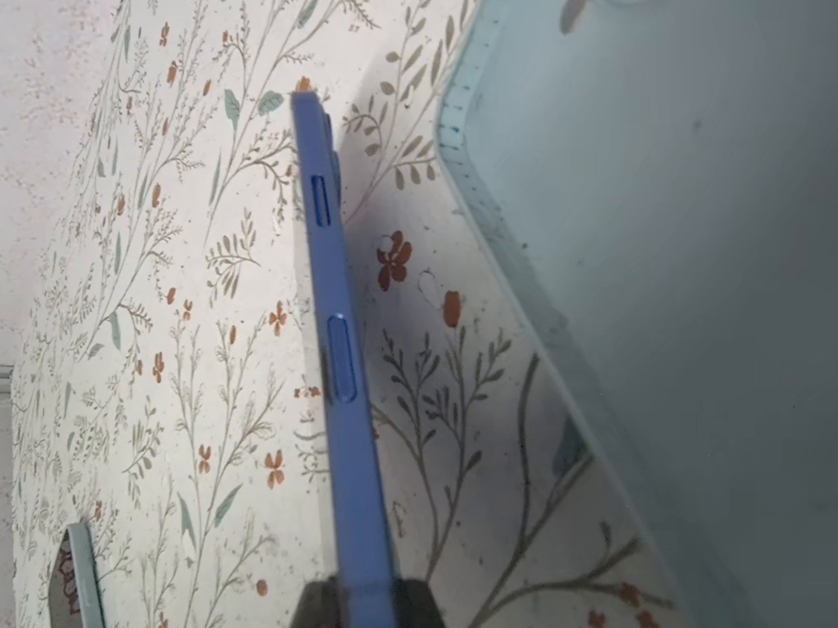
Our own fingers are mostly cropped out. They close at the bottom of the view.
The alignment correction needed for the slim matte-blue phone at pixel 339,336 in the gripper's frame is 0.2 inches left and 1.4 inches up.
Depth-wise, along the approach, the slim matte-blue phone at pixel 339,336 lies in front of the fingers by 1.0 inches.
